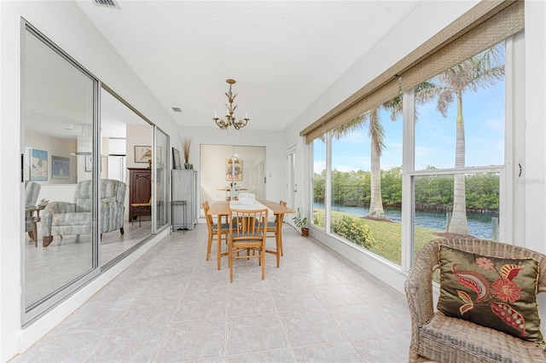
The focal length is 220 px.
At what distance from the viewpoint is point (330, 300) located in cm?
209

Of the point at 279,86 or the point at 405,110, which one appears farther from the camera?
the point at 279,86

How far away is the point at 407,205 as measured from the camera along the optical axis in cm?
223

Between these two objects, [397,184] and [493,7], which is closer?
[493,7]

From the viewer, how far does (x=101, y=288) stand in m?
2.28

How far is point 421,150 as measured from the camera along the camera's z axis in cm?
213

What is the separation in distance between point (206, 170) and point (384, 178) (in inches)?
193

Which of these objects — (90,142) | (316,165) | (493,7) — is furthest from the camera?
(316,165)

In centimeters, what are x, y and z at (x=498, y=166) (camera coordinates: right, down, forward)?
(150, -10, 147)

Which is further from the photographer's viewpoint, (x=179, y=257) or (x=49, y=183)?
(x=179, y=257)

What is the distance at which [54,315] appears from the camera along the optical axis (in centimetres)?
168

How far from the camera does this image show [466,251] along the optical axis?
1300 mm

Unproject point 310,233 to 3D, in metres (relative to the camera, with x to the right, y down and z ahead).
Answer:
(0.80, 1.11, 4.77)

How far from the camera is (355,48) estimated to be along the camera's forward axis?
2561mm

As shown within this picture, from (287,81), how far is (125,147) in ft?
15.8

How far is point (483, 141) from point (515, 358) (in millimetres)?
1326

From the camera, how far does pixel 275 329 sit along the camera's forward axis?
5.49 ft

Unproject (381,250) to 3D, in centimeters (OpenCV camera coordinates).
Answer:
(135, 86, 275)

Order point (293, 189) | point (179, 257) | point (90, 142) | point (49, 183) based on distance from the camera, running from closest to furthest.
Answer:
point (49, 183) → point (90, 142) → point (179, 257) → point (293, 189)

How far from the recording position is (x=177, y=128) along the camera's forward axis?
6.06m

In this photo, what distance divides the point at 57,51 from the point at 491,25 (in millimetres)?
3193

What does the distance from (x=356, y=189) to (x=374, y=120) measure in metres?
1.00

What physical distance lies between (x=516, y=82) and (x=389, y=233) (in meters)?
1.77
